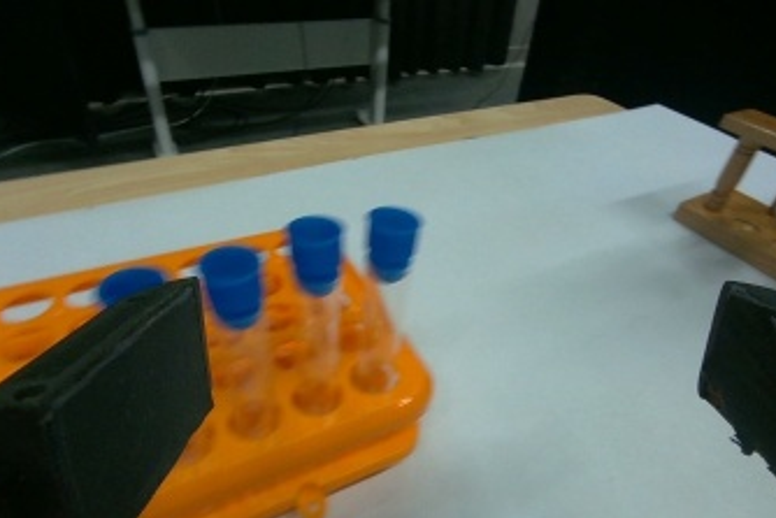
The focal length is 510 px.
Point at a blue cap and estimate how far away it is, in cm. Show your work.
Position in the image: (231, 263)
Edges: (231, 247), (231, 326)
Apparent span = 326 - 247 = 79 px
Real span ≈ 2.1 cm
Depth = focal length * real span / apparent span = 510 * 2.1 / 79 = 13.6 cm
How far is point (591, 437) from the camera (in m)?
0.235
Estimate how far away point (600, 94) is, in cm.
129.2
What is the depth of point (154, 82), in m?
1.462
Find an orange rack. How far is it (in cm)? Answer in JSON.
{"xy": [245, 479], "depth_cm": 16.3}
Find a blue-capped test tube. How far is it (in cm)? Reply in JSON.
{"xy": [393, 224], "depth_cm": 14.9}
